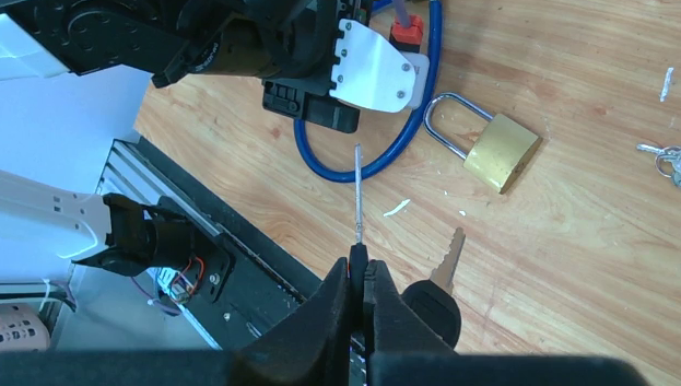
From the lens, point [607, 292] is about 33 cm away.
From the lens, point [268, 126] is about 61 cm away.
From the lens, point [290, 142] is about 58 cm away.
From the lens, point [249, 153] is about 62 cm away.
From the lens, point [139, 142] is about 83 cm away.
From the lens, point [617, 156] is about 34 cm away.
